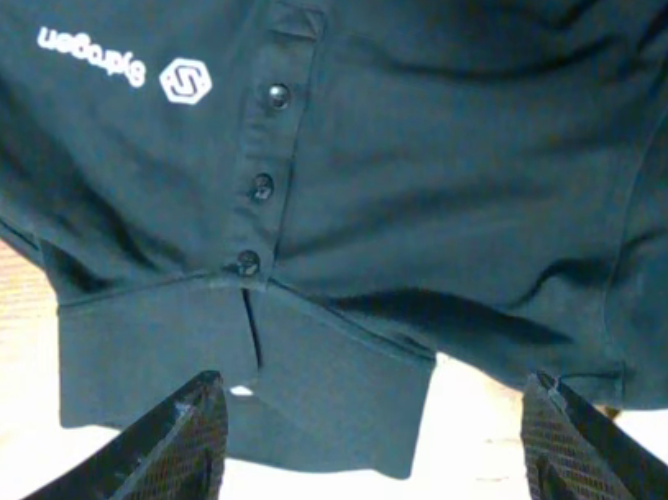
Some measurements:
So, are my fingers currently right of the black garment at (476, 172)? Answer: nope
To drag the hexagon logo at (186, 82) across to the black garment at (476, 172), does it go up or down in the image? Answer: down
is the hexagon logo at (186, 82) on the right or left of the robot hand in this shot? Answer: left
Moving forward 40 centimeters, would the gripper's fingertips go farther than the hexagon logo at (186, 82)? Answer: yep
